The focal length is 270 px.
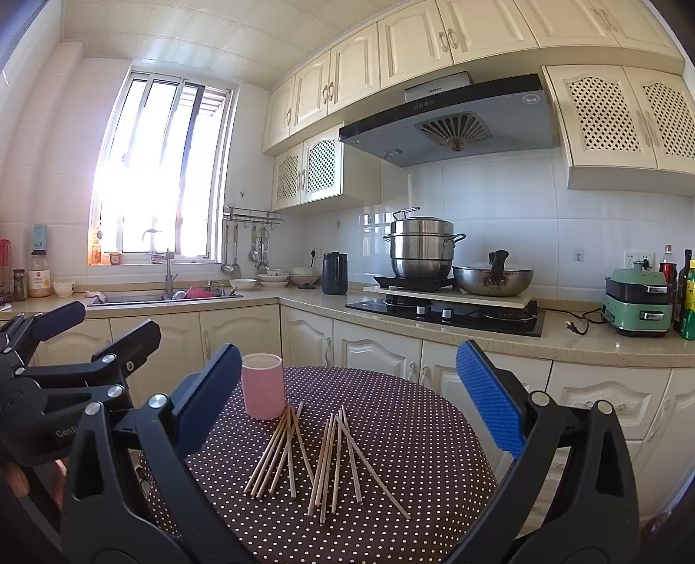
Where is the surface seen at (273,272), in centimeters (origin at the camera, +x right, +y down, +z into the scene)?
(-50.1, 2.8, 175.0)

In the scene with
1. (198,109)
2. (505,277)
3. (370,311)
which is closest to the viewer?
(505,277)

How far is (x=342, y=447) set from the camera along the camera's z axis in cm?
35.6

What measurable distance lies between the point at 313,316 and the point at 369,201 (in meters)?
0.77

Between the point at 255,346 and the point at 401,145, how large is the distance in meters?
1.20

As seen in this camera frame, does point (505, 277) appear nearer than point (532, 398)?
No

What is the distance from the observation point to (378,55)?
3.275 ft

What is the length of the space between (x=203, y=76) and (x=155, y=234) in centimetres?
122.9

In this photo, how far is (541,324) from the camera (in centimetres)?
68.1

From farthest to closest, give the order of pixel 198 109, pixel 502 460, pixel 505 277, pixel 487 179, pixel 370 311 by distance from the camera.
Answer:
pixel 198 109
pixel 487 179
pixel 370 311
pixel 505 277
pixel 502 460

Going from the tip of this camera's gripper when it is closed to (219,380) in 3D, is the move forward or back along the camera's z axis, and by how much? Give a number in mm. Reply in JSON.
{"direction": "back", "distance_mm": 42}

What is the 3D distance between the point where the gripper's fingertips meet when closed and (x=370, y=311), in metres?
0.88

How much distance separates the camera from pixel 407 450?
1.121 ft

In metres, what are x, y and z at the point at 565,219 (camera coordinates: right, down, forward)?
(0.931, -0.210, 0.854)

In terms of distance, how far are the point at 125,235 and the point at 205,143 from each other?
2.749 ft

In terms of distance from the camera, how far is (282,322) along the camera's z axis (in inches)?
51.83

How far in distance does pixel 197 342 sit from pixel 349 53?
65.69 inches

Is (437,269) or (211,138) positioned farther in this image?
(211,138)

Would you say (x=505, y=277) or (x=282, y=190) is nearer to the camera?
(x=505, y=277)

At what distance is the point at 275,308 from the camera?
4.253 ft

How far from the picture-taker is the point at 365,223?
1667mm

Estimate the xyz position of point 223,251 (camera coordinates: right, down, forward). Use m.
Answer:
(-0.818, -0.109, 1.632)

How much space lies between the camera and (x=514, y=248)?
1.03 m

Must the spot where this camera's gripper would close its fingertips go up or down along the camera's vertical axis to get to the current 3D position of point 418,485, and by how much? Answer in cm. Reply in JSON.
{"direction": "down", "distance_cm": 25.3}

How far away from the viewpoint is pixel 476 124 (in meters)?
0.87

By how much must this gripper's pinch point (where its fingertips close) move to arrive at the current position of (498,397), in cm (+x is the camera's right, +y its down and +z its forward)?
(5.1, 0.8, -5.5)

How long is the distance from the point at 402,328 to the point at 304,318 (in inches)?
20.21
